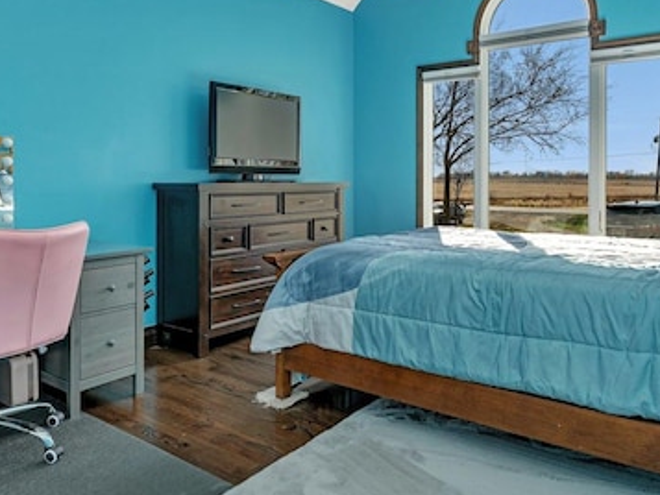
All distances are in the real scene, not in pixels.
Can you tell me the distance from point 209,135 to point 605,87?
3.18 m

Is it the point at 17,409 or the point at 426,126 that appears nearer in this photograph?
the point at 17,409

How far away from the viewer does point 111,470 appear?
2245mm

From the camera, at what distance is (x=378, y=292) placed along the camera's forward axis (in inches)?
96.3

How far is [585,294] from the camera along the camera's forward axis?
1.96m

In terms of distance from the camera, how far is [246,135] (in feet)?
13.8

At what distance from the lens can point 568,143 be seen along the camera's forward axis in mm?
4650

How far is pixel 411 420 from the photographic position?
8.43 ft

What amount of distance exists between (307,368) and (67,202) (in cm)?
181

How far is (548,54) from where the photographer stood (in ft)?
15.2

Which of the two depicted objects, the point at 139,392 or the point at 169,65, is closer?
the point at 139,392

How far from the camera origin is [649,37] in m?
4.01

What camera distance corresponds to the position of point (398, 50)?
531cm

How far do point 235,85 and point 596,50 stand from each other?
2.90 m

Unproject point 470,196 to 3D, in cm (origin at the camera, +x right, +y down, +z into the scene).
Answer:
(134, -50, 520)

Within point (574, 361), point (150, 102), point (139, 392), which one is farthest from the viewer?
point (150, 102)

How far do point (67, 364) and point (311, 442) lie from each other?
128 cm

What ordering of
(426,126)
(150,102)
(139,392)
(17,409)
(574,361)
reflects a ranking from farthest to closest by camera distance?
(426,126)
(150,102)
(139,392)
(17,409)
(574,361)

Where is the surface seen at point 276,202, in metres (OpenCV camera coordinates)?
(-0.40, -0.35, 4.10)

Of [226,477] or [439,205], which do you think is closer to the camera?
[226,477]

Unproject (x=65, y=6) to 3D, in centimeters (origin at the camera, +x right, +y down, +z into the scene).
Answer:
(-159, -145, 319)

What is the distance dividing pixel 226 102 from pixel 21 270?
2.20 m

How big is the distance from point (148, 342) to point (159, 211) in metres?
0.90
